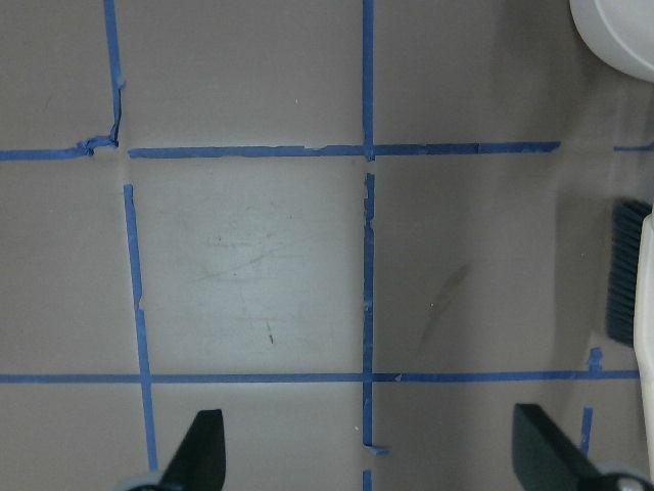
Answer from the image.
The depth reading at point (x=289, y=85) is 0.448 m.
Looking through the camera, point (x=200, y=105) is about 0.454 m away.
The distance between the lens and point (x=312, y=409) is 0.520 m.
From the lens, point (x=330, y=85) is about 0.448 m away.
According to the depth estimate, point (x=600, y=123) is 0.453 m from the camera.
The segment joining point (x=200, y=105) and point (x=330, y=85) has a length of 0.125 m.
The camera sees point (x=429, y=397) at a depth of 0.516 m.
